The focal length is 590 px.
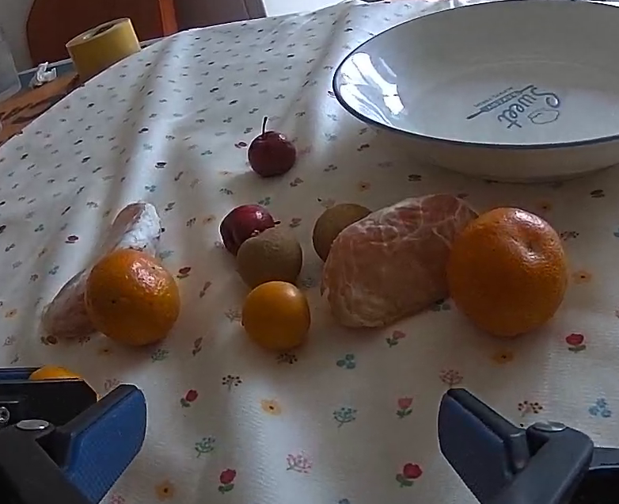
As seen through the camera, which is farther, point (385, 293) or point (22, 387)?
point (385, 293)

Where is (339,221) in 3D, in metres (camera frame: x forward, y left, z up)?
(0.238, -0.012, 0.012)

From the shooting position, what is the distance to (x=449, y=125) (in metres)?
0.309

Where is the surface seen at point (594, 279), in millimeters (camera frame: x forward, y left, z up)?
(203, -106, -10)

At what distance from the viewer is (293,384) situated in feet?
0.659

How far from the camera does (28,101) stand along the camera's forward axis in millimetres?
650

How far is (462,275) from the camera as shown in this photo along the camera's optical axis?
18.8cm

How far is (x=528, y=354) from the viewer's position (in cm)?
18.5

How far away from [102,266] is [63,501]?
6.79 inches

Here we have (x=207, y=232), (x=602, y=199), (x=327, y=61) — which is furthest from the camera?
(x=327, y=61)

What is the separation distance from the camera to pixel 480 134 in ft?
0.966

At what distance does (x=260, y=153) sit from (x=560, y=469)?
26.2cm

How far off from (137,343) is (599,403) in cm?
17.3

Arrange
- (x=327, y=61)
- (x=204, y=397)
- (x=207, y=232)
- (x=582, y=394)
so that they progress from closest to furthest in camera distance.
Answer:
(x=582, y=394)
(x=204, y=397)
(x=207, y=232)
(x=327, y=61)

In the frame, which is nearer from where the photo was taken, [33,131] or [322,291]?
[322,291]

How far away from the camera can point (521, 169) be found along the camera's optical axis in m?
0.234

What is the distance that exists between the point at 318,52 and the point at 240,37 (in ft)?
0.471

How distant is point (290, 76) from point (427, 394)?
32.2 cm

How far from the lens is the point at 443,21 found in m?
0.364

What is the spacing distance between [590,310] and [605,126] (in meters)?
0.129

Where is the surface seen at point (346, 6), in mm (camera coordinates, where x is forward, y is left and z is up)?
(570, -39, 251)

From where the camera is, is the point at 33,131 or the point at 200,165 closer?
the point at 200,165

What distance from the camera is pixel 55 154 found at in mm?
445
